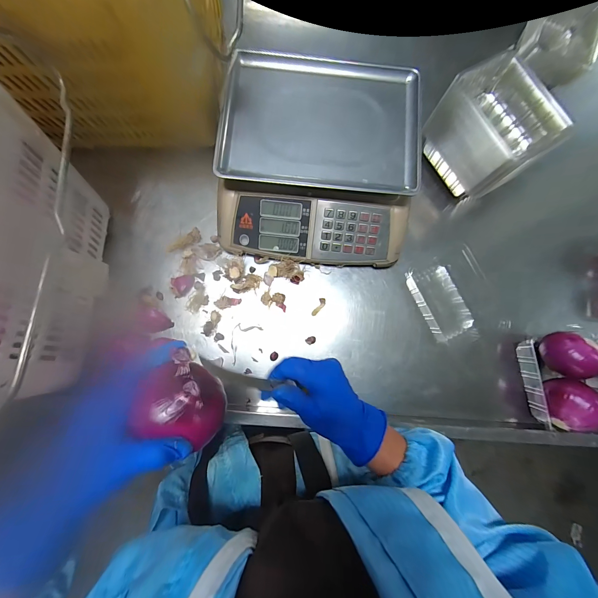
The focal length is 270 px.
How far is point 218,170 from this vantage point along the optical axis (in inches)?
17.01

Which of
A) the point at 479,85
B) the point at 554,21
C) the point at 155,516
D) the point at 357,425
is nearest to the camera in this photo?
the point at 357,425

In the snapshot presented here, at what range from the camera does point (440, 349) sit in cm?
51.3

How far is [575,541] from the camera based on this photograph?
3.787 ft

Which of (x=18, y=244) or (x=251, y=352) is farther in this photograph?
(x=251, y=352)

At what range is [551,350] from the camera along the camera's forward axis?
46.7 cm

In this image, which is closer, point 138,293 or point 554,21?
point 138,293

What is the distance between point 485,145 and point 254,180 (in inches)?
15.31

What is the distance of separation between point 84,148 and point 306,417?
645 mm

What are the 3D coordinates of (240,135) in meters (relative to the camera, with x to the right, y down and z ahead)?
(-0.098, -0.275, 0.455)

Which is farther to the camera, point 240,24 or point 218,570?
point 240,24

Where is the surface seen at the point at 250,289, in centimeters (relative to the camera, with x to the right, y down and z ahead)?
(-9.3, -1.8, 51.6)

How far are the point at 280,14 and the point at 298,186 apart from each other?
459 millimetres

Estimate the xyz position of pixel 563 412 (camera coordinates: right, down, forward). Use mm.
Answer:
(429, 184, 440)

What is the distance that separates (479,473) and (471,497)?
1.096m

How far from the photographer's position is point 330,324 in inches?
20.33

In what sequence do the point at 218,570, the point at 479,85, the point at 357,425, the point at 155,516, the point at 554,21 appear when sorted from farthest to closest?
the point at 554,21, the point at 479,85, the point at 155,516, the point at 357,425, the point at 218,570

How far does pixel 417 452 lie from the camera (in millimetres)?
296

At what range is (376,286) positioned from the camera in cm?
52.6

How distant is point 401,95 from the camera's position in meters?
0.481

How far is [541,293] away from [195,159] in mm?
742

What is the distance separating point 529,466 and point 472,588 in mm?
1604

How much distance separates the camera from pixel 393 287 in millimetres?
526
